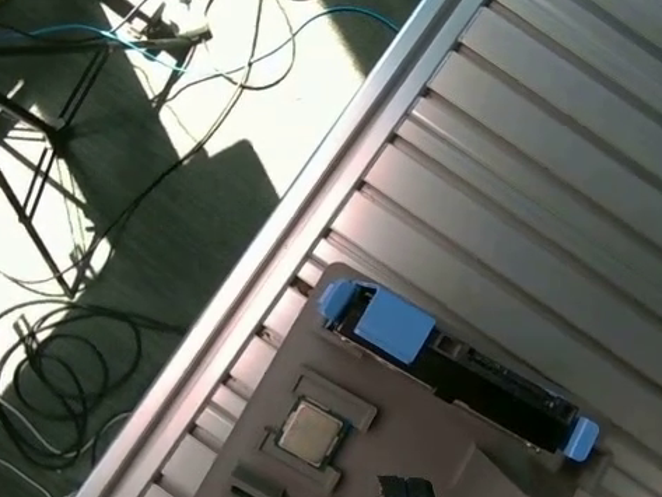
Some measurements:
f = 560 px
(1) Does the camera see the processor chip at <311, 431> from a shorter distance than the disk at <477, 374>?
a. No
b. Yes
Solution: a
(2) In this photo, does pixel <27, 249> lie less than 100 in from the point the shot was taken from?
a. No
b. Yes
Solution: b
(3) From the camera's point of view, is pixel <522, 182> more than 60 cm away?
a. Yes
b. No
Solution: b
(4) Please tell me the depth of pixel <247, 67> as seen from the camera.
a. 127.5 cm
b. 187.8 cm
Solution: a
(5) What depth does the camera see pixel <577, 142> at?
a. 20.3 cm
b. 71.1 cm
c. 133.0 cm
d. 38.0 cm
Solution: d
